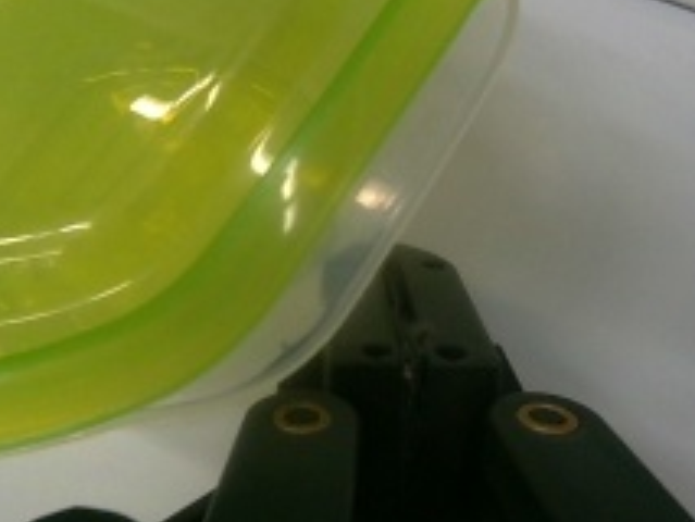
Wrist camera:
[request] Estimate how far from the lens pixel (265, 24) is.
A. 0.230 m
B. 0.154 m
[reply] B
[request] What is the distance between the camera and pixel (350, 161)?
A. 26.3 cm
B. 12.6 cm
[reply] B
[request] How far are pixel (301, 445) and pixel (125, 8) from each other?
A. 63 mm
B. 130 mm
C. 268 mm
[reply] B
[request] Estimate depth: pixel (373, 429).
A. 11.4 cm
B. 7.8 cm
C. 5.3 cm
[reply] B
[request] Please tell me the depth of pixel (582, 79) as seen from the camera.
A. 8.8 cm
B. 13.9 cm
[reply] B
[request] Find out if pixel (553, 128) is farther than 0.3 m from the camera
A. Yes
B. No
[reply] B
